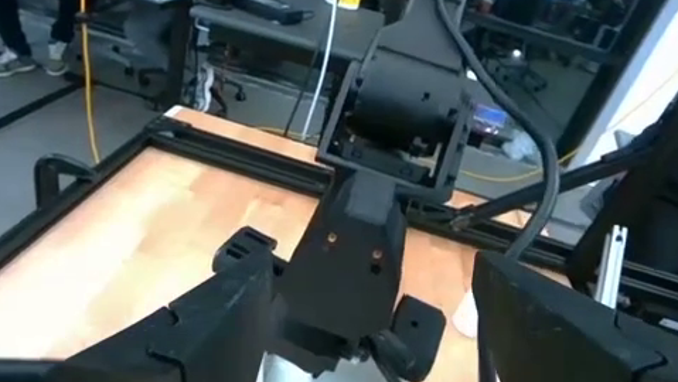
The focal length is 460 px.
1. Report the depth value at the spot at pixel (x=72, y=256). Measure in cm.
It's 50.4 cm away.
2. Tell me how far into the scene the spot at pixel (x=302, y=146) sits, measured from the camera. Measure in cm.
89.1 cm from the camera.
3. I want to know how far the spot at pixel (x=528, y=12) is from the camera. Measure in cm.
Estimated at 356.9 cm.
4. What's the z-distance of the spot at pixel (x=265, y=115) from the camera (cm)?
Maybe 314.0 cm.
